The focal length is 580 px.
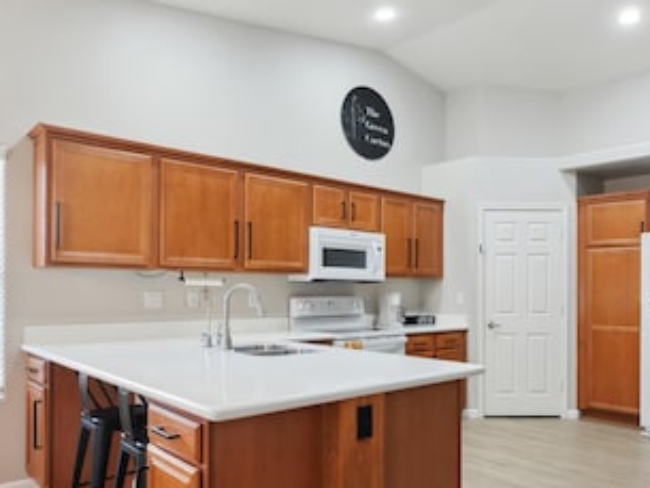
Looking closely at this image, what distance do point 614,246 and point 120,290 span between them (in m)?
4.10

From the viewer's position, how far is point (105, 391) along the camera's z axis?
10.8 feet

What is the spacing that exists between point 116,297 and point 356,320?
203 cm

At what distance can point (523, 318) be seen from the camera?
5302 mm

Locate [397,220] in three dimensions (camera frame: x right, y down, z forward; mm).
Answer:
(695, -200, 5338)

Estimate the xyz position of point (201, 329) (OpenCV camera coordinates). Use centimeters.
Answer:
(-86, 63, 430)

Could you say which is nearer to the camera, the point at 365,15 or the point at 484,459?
the point at 484,459

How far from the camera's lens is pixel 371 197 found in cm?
513

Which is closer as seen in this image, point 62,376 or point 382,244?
point 62,376

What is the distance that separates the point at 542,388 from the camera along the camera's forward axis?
17.0ft

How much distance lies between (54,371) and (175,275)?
108cm

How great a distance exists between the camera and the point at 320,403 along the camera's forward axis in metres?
1.89

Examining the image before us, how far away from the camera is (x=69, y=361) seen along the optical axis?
2.86 metres

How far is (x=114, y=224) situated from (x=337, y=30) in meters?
2.52

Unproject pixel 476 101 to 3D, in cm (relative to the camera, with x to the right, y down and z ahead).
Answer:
(154, -141, 580)

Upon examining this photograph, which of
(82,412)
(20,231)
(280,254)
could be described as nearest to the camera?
(82,412)

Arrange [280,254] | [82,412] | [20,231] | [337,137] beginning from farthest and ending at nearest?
[337,137] → [280,254] → [20,231] → [82,412]

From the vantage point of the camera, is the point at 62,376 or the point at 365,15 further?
the point at 365,15

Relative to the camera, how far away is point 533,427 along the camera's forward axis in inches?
190

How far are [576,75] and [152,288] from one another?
418 centimetres

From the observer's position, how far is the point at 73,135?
3.65 meters

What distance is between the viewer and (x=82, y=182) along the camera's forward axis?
144 inches

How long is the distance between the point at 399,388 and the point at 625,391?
372 cm
